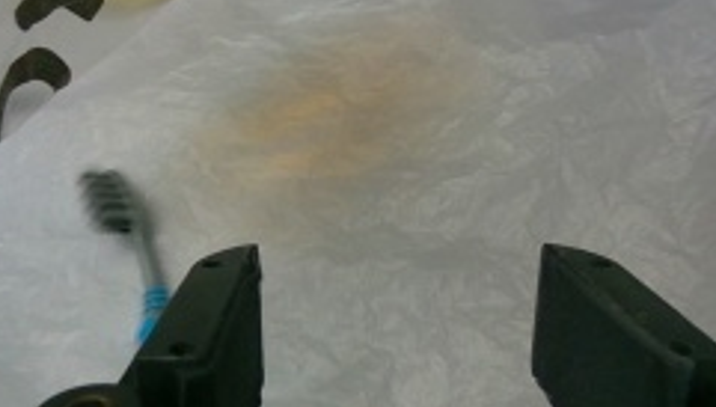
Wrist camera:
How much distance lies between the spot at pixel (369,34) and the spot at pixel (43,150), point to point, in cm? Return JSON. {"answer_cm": 14.1}
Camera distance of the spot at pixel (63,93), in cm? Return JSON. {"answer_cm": 27.8}
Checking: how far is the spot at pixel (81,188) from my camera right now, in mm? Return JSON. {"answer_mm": 246}
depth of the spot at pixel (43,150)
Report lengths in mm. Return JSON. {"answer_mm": 261}
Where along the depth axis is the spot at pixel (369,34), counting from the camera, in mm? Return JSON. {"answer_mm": 270}
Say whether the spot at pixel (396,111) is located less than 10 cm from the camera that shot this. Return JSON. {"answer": false}
